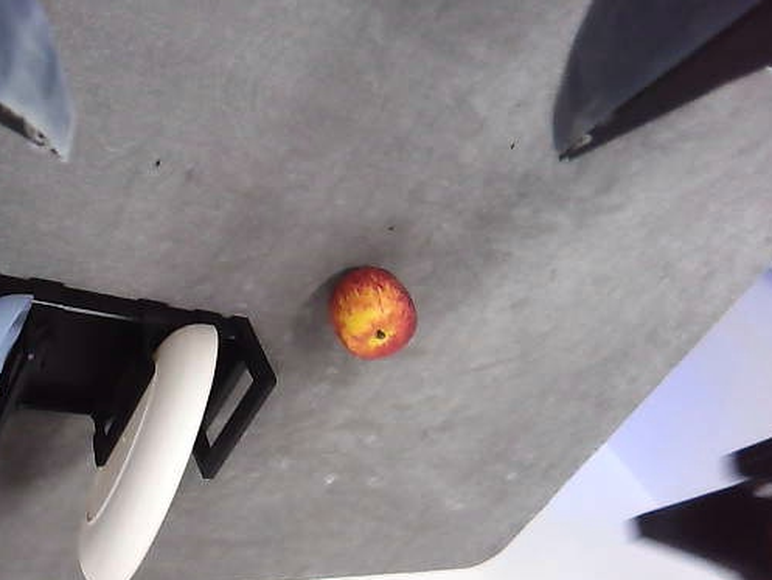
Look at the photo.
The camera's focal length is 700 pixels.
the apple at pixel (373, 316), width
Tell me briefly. The apple at pixel (373, 316) is roughly 7.9 cm across.
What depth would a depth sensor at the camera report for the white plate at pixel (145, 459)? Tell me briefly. The distance between the lens and the white plate at pixel (145, 459) is 42.3 cm.
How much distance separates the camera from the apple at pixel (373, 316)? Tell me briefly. From the lens, the apple at pixel (373, 316) is about 56.6 cm away.
